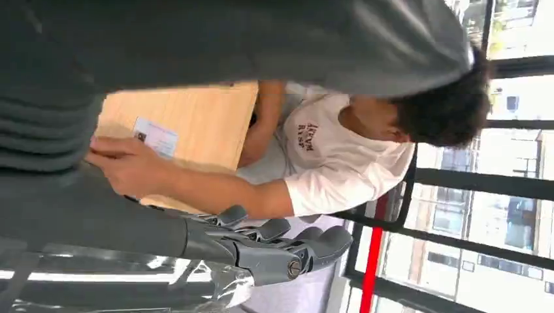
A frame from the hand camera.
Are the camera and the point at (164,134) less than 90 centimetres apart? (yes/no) Yes.
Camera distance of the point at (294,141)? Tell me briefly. Depth: 88.6 centimetres.
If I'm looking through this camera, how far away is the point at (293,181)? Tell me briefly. Close to 71.5 centimetres.
